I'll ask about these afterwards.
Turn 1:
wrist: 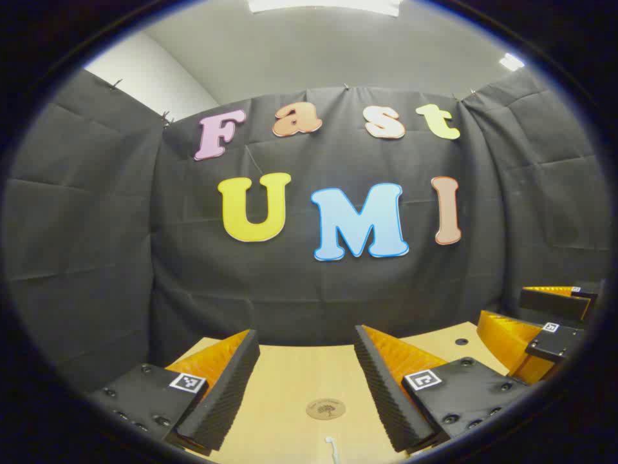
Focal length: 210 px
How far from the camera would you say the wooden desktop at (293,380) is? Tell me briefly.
It's 493 mm away.
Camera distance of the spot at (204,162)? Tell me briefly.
About 1004 mm.
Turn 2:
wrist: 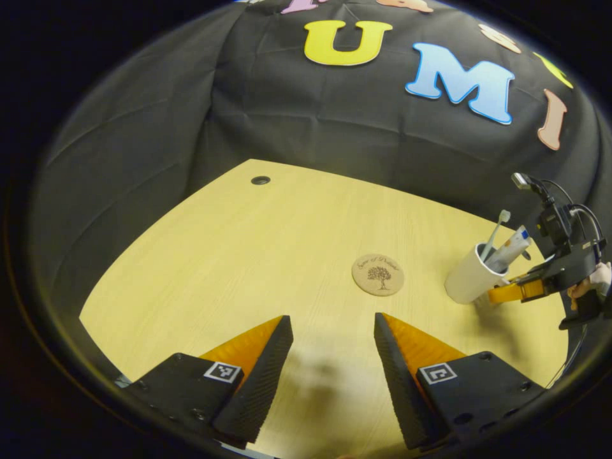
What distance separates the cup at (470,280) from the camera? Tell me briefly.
I'd estimate 258 mm.
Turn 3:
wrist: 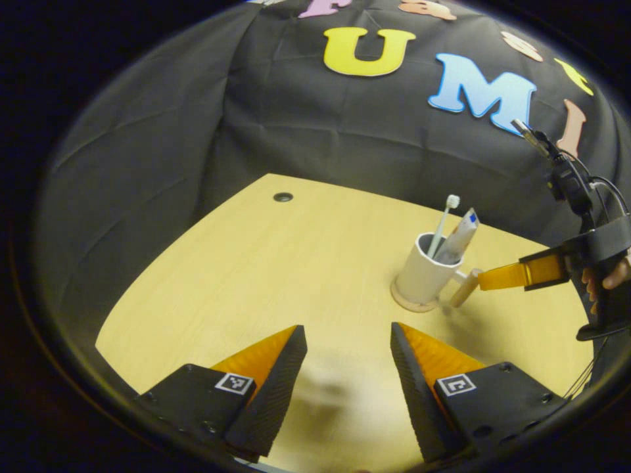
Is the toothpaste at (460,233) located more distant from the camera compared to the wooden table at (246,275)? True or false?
false
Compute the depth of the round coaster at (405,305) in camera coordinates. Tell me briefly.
Its depth is about 317 mm.
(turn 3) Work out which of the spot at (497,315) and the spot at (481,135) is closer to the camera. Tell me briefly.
That would be the spot at (497,315).
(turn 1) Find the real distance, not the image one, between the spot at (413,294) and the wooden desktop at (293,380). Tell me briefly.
About 727 mm.
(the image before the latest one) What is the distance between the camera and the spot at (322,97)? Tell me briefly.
About 611 mm from the camera.
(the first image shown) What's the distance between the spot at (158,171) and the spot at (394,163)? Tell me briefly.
Close to 1399 mm.
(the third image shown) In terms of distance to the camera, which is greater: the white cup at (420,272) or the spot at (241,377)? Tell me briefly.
The white cup at (420,272), it's more distant.
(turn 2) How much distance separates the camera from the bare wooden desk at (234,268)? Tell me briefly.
343 mm from the camera.
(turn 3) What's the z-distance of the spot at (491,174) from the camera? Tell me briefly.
Roughly 544 mm from the viewpoint.
